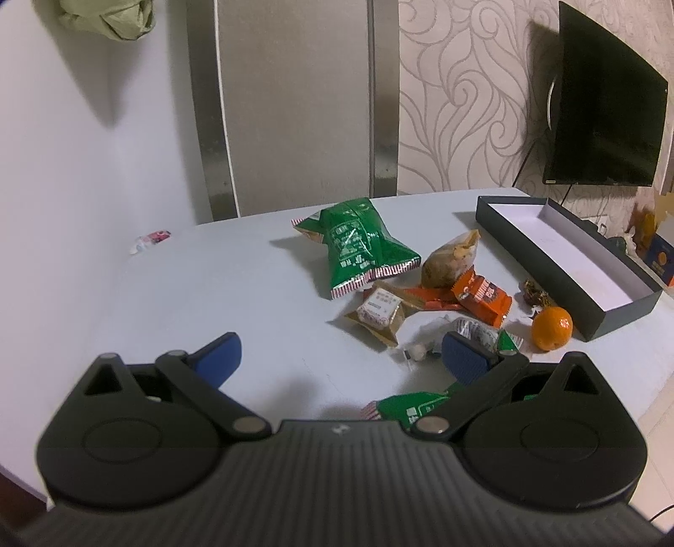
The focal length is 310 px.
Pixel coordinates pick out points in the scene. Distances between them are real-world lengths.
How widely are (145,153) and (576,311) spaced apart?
0.721 meters

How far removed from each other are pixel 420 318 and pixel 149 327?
28.7 cm

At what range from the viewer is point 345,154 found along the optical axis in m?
0.570

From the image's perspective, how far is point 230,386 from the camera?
232 millimetres

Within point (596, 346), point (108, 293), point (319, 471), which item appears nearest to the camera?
point (319, 471)

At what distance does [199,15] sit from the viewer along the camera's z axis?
35.9 cm

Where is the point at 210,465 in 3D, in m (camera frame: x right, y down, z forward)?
(-0.025, 0.039, 0.045)

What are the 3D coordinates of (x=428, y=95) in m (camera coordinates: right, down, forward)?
(0.185, -0.353, 0.593)

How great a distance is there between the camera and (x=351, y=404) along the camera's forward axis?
0.221 metres

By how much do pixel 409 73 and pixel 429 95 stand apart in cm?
6.9

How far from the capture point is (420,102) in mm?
598

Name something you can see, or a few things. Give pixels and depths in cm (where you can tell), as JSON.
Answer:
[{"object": "black screen", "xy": [607, 110]}, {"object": "fruit", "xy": [551, 328], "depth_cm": 23.4}, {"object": "pink-and-white wrapper", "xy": [150, 240], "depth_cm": 44.1}]

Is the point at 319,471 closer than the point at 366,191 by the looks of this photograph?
Yes

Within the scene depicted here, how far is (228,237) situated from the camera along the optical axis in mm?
451

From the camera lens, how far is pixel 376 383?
0.777 ft

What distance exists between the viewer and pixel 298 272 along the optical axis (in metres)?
0.372

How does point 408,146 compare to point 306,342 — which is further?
point 408,146

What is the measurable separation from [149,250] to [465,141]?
2.298 feet
